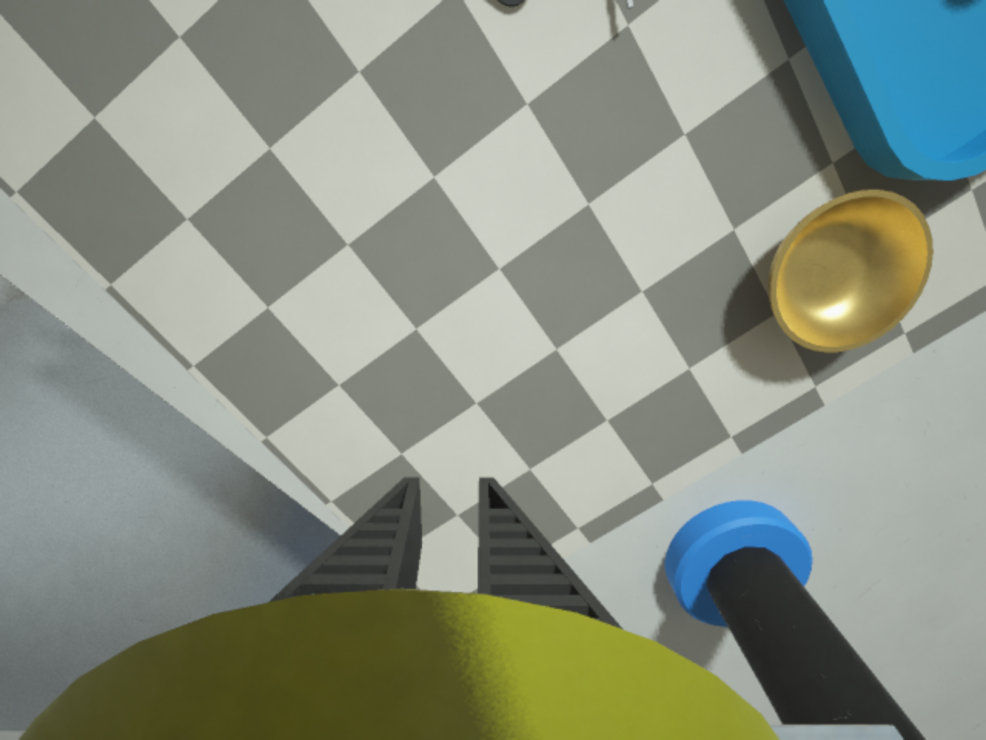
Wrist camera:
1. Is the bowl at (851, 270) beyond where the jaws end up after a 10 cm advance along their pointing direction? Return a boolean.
true
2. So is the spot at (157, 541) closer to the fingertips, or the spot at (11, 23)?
spot at (11, 23)
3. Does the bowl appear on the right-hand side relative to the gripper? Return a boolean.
true
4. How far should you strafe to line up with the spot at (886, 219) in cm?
20.9 to the right
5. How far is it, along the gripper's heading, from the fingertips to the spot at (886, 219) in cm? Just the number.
17.2
